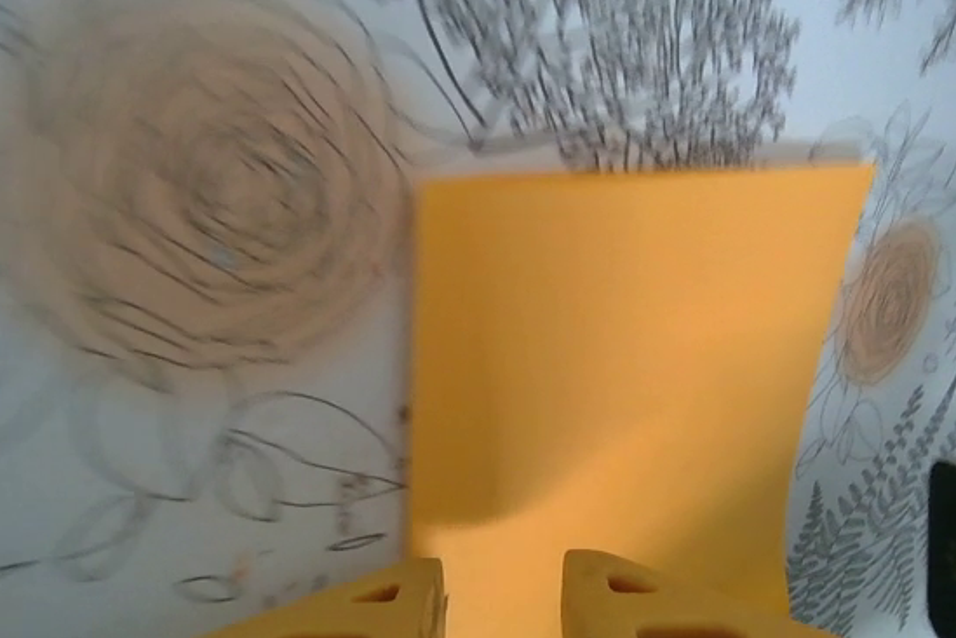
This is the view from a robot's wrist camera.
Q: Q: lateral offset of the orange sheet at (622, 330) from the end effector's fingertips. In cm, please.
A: right by 1.8 cm
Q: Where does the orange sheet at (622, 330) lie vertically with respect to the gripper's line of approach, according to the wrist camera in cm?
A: up by 2.6 cm
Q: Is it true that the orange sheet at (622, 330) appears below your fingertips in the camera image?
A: no
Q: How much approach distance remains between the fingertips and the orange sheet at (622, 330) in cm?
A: 2.6 cm
